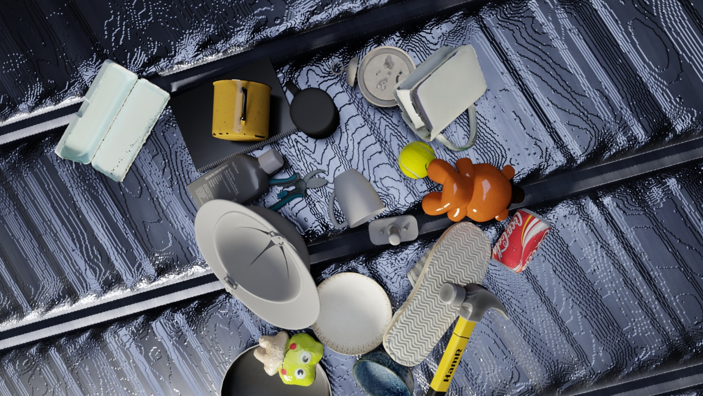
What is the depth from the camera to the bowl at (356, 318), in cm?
89.9
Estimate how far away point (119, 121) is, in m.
0.89
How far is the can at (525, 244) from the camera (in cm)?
87.7
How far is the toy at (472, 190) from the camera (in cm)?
86.5
